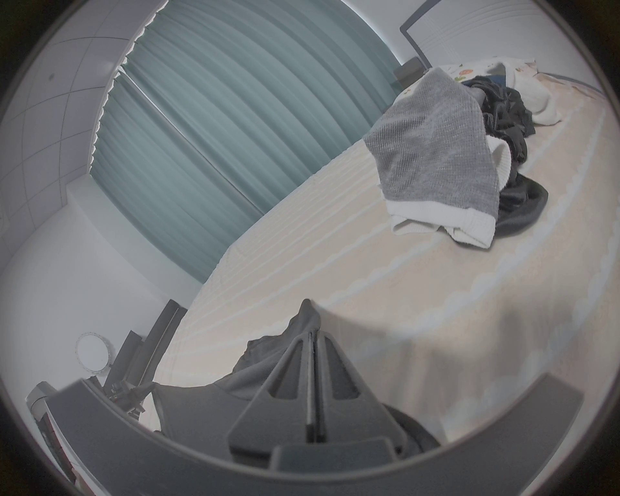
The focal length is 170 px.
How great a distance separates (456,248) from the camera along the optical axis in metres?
0.135

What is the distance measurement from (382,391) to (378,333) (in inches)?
2.05

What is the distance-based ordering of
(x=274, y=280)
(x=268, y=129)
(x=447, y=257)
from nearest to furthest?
(x=447, y=257) < (x=274, y=280) < (x=268, y=129)

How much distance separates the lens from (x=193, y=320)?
648 millimetres

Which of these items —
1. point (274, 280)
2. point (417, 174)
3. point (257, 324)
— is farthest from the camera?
point (274, 280)

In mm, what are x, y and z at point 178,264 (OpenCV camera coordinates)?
(-1827, 230, 1949)

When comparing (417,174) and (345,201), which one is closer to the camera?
(417,174)

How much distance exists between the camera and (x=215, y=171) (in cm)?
123.4

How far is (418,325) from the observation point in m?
0.119

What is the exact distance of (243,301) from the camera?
0.406 m

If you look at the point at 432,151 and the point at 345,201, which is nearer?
the point at 432,151

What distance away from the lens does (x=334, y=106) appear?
0.888 meters

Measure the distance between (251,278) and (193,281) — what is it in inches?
88.53

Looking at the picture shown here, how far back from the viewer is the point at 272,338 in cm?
21.6

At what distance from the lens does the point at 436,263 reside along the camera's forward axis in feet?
0.470

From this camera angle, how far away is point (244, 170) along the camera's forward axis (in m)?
1.224

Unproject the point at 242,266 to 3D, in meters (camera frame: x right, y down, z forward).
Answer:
(-0.276, 0.076, 0.653)

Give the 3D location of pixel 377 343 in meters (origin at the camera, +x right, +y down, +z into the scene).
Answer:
(0.062, 0.086, 0.134)

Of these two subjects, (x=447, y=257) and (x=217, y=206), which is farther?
(x=217, y=206)

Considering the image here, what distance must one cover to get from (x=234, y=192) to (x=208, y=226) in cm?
51.7

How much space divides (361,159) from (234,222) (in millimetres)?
1347

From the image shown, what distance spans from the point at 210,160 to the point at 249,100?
0.577 m

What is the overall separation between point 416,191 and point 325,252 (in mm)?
178
